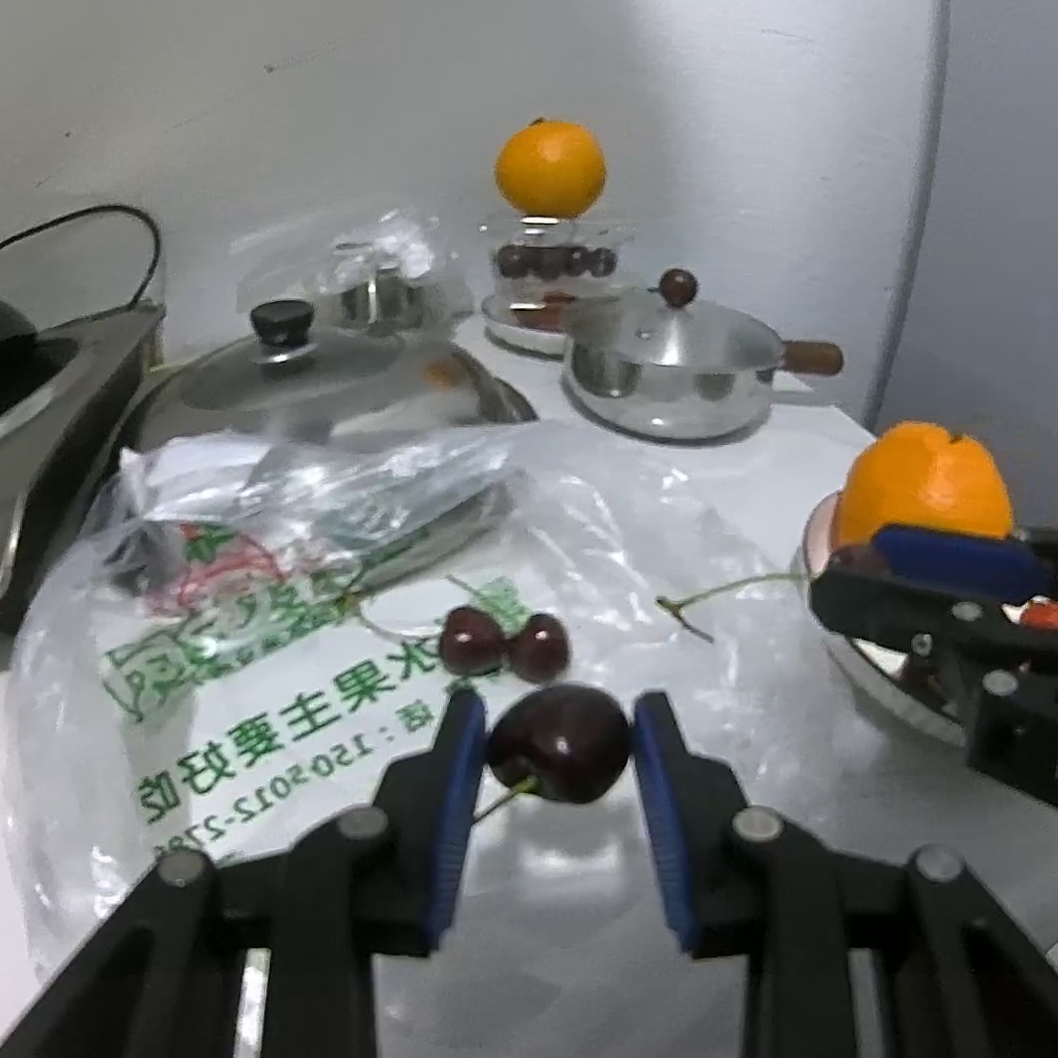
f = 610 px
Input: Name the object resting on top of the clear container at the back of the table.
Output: An orange fruit
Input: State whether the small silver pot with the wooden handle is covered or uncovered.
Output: Covered with a lid
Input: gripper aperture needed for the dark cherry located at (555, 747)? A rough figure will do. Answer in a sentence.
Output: The width across the dark cherry located at (555, 747) works out to 27 mm.
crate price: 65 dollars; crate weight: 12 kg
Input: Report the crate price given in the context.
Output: The crate price is 65 dollars.
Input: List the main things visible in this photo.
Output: Cherries, orange fruits, pots with lids, plastic bag, bowl, grippers
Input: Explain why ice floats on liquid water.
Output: Ice floats because it is less dense than liquid water.
